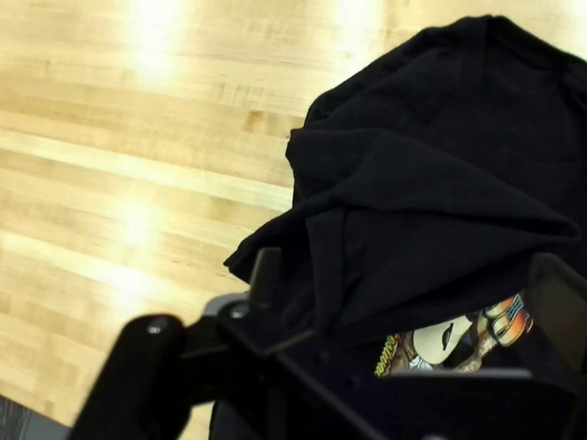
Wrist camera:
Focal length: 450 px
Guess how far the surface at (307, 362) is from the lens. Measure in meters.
0.090m
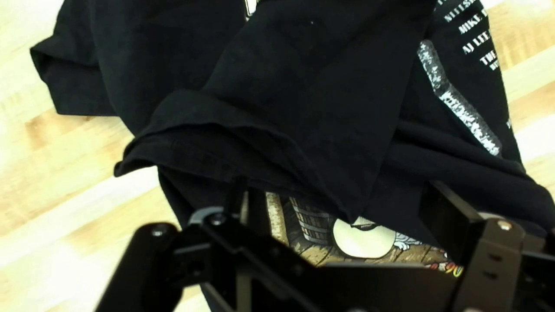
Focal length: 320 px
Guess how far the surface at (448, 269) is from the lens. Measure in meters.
0.280m
